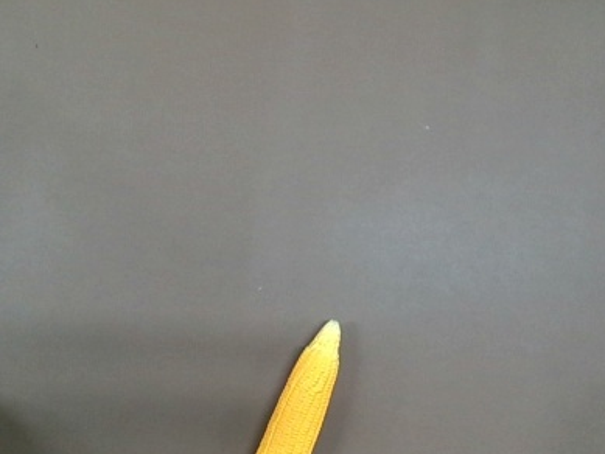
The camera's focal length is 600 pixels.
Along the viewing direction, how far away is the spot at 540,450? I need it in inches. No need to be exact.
23 inches
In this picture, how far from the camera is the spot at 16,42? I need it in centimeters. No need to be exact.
65 centimeters
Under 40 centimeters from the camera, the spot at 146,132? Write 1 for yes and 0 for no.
0
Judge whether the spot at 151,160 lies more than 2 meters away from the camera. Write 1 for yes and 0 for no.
0
